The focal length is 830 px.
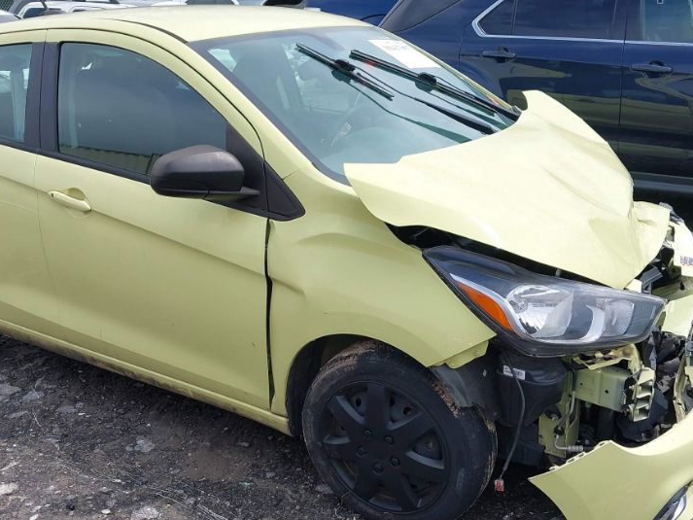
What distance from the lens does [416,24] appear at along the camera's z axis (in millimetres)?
6751

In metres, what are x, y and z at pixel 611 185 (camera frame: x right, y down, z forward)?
(1.02, -0.29, 3.25)

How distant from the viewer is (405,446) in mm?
2668

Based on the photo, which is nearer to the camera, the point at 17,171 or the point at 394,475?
the point at 394,475

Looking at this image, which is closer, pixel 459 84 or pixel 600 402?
pixel 600 402

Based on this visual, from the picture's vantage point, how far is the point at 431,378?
8.41 feet

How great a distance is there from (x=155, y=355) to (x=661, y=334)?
1.87m

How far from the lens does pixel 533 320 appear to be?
7.86 ft

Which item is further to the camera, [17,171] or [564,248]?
[17,171]

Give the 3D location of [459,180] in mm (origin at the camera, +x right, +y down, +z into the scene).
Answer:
(366, -257, 2727)

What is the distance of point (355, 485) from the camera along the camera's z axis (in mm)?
2870

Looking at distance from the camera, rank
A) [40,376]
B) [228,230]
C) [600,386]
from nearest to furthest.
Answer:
[600,386]
[228,230]
[40,376]

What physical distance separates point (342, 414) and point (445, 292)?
1.94 feet

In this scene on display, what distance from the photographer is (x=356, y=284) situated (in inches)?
103

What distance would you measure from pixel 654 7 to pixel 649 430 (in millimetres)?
4201

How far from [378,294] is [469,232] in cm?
35

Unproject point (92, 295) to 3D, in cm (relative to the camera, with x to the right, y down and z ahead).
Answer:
(-103, 15, 339)

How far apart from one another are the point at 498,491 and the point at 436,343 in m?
0.65

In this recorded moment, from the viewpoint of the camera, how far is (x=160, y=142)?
3145mm

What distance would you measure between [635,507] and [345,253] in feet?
3.76

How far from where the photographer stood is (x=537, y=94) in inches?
161

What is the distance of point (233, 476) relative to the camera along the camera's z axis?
3.23 metres

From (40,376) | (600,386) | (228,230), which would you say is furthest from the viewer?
(40,376)
